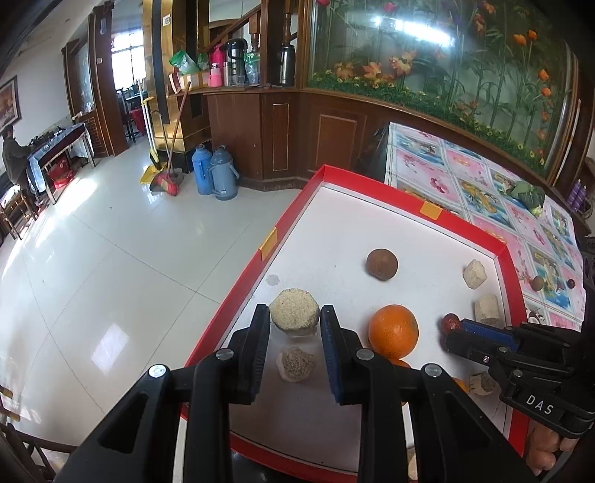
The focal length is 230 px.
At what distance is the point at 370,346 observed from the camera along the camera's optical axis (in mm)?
138

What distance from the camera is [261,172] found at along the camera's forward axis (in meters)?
1.477

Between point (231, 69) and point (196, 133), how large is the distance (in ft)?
2.222

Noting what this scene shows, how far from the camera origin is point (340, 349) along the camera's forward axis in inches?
3.31

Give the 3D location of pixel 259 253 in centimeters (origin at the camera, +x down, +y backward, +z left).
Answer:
(0.2, -15.3, 2.4)

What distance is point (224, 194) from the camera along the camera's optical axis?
1.486 metres

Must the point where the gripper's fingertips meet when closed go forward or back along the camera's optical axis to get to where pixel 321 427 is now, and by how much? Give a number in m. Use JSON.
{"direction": "back", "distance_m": 0.027}

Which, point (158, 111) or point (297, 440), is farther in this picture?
point (158, 111)

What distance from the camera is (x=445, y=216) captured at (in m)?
0.220

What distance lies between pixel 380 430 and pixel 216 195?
5.348 ft

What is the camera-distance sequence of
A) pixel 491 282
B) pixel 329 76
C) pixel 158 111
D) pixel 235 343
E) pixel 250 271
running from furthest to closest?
pixel 158 111
pixel 329 76
pixel 491 282
pixel 250 271
pixel 235 343

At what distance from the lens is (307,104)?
116.8 cm

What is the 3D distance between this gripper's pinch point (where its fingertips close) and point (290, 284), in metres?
0.040

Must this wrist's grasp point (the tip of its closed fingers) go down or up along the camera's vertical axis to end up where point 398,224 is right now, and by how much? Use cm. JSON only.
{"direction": "up", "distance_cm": 6.3}

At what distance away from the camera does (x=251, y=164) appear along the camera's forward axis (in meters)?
1.458

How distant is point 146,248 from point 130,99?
9.649 ft

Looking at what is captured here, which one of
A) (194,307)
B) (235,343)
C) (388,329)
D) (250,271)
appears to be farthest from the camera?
(194,307)

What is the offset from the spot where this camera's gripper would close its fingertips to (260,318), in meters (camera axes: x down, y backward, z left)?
(-0.002, 0.024, 0.016)

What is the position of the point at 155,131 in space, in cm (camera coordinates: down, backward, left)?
(-107.2, -156.7, 124.6)

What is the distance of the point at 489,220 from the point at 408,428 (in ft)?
1.147

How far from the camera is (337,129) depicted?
1219 millimetres

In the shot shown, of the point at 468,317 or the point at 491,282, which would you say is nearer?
the point at 468,317

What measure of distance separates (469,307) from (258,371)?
19.8 cm

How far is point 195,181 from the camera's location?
5.571ft

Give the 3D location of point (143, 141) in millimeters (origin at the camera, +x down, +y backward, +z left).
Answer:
(-1616, -2537, 2217)

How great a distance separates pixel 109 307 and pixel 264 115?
140.7cm

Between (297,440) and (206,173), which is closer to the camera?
(297,440)
